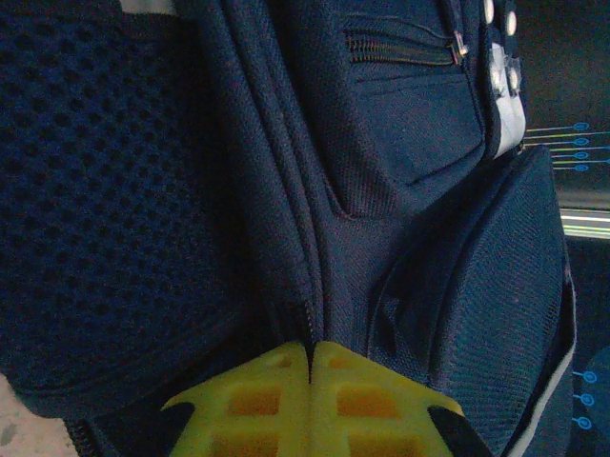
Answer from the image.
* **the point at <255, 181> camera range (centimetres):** 8.0
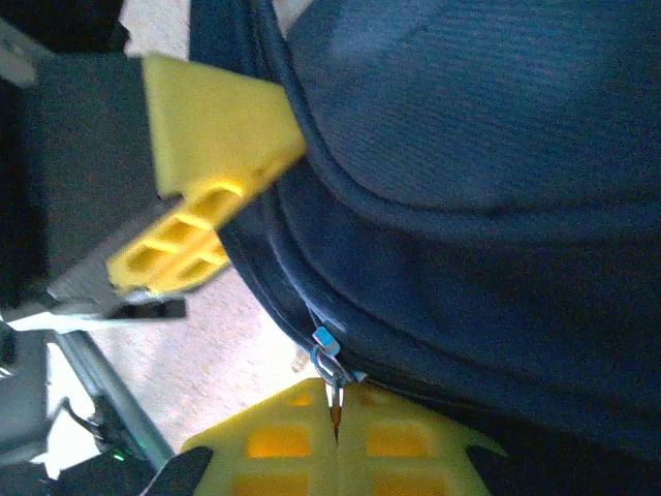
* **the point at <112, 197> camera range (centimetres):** 8.5
